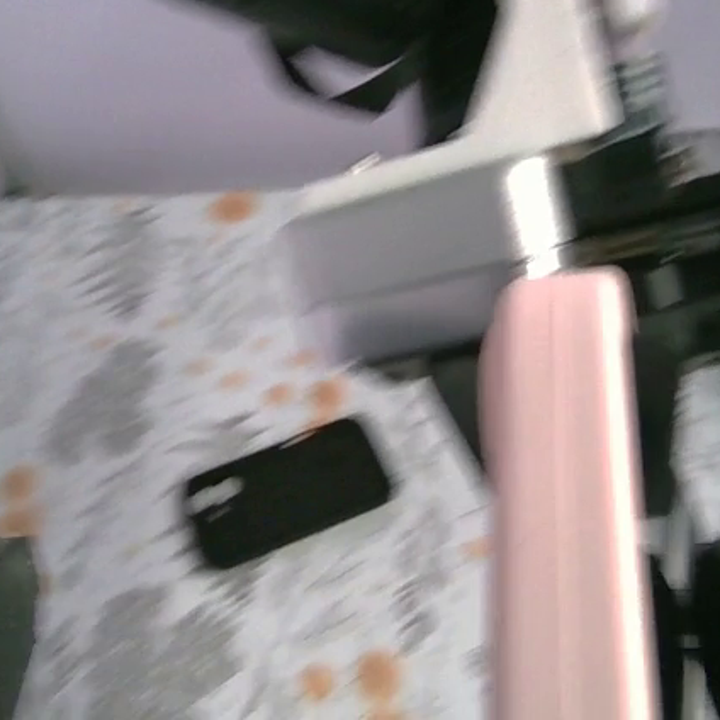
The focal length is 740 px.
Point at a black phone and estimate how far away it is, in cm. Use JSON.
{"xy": [306, 483], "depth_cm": 54.2}
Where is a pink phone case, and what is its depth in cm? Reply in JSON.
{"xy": [596, 511], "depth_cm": 6.4}
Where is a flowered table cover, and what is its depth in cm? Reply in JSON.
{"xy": [118, 367], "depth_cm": 63.6}
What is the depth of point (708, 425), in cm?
54.6
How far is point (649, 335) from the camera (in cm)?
15.1
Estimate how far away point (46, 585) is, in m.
0.516
